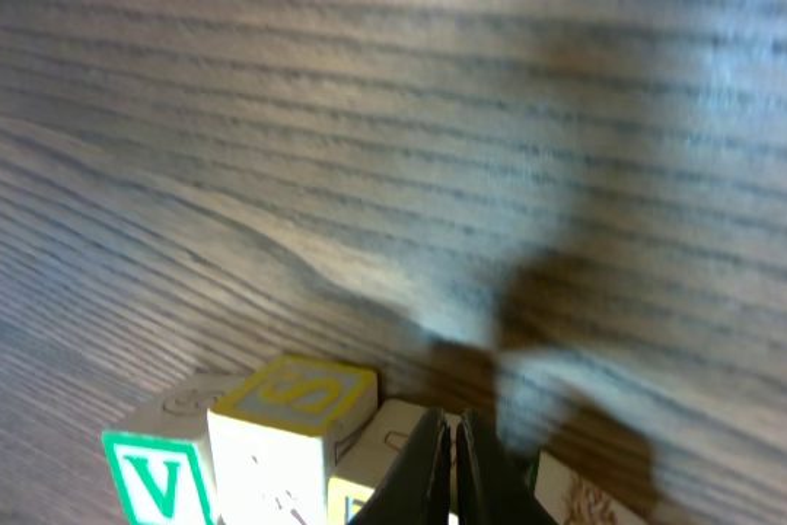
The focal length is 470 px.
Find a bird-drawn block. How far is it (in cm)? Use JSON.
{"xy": [287, 422], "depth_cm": 10.2}
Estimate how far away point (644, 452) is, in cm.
10.9
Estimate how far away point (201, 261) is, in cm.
13.0
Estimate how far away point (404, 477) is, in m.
0.065
